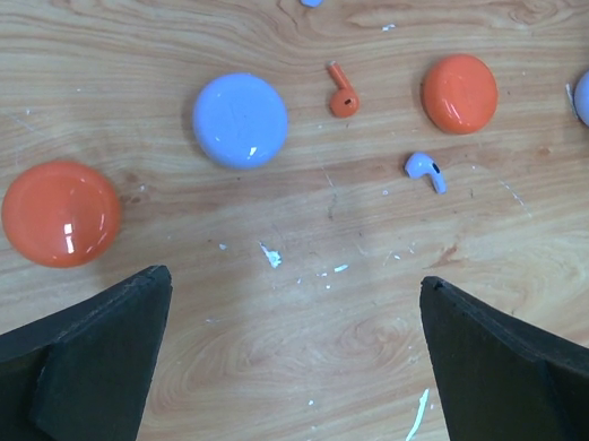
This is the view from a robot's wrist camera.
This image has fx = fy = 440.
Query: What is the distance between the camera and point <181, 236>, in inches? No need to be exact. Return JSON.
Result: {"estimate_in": 9}
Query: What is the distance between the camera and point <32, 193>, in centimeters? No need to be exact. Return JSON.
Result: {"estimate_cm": 19}
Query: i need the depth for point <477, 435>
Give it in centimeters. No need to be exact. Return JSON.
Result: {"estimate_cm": 10}
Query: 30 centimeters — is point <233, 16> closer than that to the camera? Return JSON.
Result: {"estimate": true}
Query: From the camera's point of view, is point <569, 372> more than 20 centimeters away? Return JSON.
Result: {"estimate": false}
